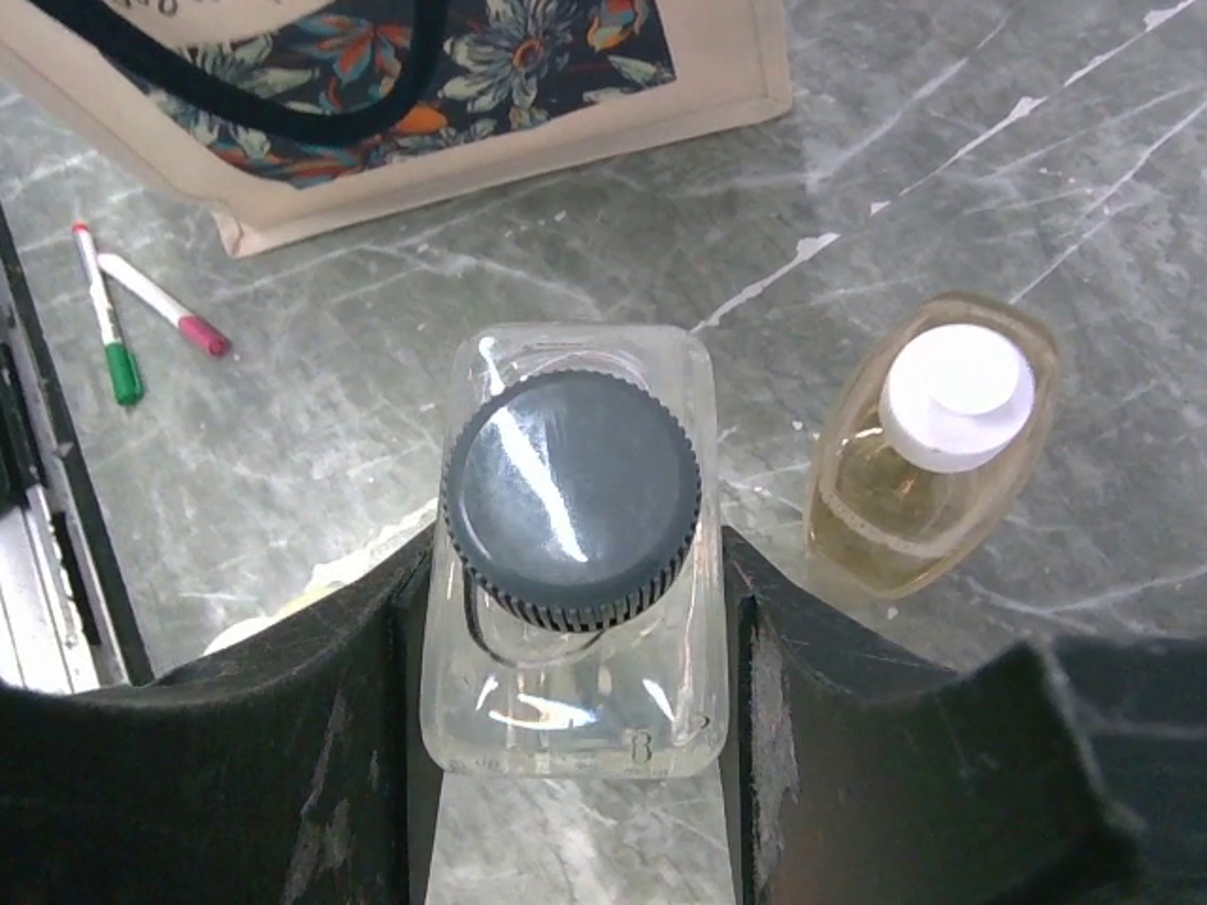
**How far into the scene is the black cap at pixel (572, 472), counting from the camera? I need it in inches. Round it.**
4 inches

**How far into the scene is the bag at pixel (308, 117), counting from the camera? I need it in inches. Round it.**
12 inches

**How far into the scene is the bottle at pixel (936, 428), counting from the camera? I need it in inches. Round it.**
6 inches

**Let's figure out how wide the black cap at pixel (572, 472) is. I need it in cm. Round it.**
3 centimeters

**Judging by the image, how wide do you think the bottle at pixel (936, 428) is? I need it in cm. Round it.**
5 centimeters

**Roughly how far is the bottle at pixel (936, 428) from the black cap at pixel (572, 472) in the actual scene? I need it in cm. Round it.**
10 centimeters

